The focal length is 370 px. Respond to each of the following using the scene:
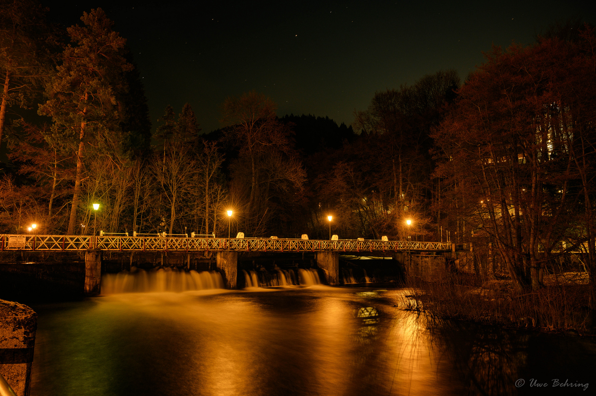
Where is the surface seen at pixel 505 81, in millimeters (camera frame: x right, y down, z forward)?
(9725, -5448, 17438)

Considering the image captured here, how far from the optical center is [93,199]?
2836cm

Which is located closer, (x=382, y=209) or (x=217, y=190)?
(x=217, y=190)

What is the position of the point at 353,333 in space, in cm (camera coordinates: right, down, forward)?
(227, 551, 1512)

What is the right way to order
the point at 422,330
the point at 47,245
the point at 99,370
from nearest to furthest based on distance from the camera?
the point at 99,370
the point at 422,330
the point at 47,245

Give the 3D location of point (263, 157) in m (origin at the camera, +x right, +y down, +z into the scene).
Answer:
(-3.65, -4.29, 38.97)

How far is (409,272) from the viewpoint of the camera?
97.3 feet

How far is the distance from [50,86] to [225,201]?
17.0 metres

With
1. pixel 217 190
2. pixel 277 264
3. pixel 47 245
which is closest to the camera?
pixel 47 245

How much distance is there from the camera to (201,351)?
12578 mm

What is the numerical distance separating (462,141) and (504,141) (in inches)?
77.8

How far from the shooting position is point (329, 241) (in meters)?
30.6

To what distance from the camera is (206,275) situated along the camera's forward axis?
2528 cm

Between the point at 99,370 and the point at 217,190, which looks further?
the point at 217,190

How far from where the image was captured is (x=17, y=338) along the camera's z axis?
12.4 ft

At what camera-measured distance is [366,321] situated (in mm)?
17156

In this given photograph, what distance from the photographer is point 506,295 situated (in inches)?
648

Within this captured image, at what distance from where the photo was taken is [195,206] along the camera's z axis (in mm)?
34875

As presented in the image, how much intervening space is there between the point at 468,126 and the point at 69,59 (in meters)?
24.6

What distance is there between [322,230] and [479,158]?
31.6m

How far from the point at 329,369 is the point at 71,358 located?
7975 mm

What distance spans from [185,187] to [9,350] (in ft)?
105

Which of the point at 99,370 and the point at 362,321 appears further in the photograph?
the point at 362,321
